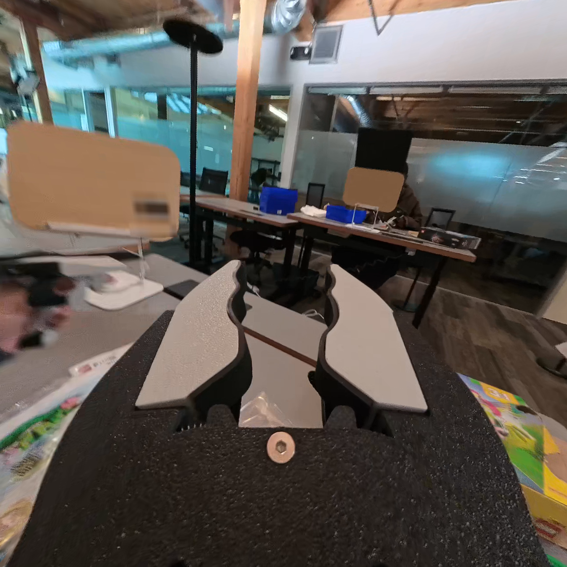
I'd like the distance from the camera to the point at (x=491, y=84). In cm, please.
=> The depth is 262.0 cm.
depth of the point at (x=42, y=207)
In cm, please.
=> Its depth is about 53.6 cm.
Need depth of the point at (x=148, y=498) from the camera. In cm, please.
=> I'd estimate 4.2 cm.
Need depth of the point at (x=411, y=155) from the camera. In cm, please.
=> That's 318.8 cm.
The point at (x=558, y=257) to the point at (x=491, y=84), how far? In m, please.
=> Estimated: 2.111 m.
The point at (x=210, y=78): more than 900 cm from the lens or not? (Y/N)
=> N
